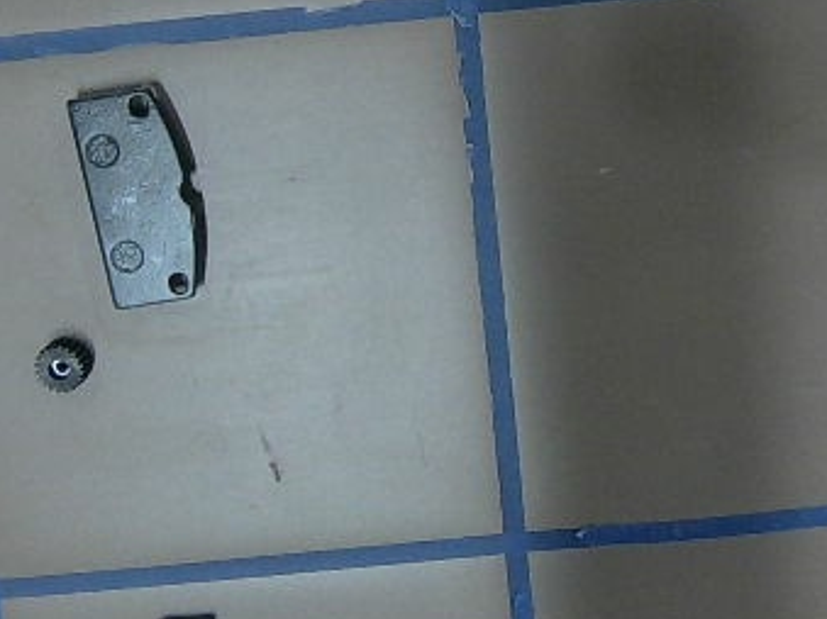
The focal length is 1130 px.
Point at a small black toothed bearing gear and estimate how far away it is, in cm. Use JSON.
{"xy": [64, 361], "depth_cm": 47.9}
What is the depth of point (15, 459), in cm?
49.8
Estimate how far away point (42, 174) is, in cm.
47.1
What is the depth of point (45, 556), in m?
0.508
